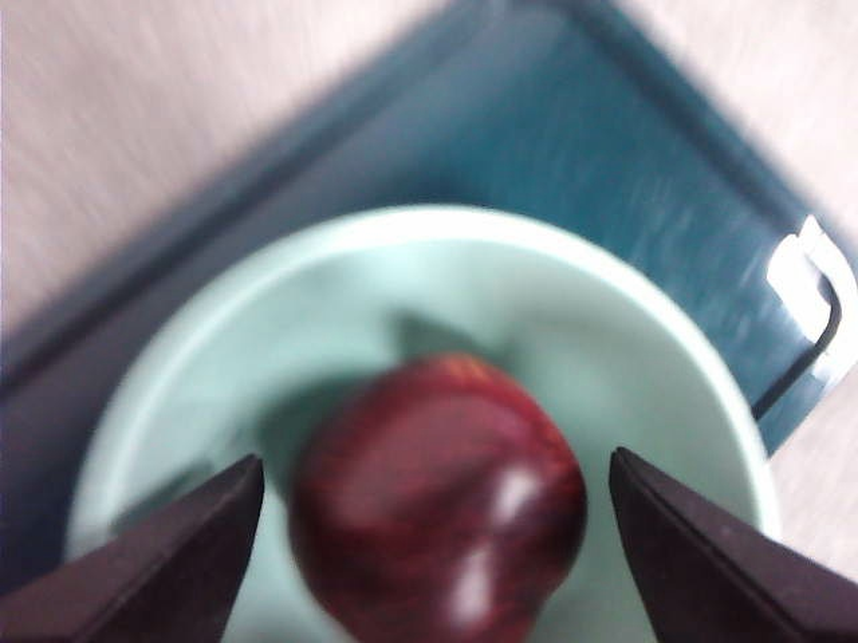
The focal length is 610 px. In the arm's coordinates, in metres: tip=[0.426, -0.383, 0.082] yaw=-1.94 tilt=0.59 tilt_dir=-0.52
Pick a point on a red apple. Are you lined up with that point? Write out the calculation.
Red apple: pixel (439, 501)
Going straight down, the gripper lands at: (444, 468)
Offset right in the picture: about -0.002 m
Offset up in the picture: about -0.005 m
Picture right, in the arm's axes = (cos(yaw), sin(yaw)) = (cos(-1.94), sin(-1.94)) = (-0.361, -0.933)
Picture up, in the arm's axes = (-sin(yaw), cos(yaw)) = (0.933, -0.361)
Move = offset right * picture right + offset up * picture up = -0.002 * (-0.361, -0.933) + (-0.005) * (0.933, -0.361) = (-0.004, 0.004) m
Goal = tip + move = (0.426, -0.383) + (-0.004, 0.004) = (0.422, -0.379) m
Distance to move = sqrt((-0.004)^2 + 0.004^2) = 0.006 m
Lined up (within 0.02 m)? 0.006 < 0.02, so yes
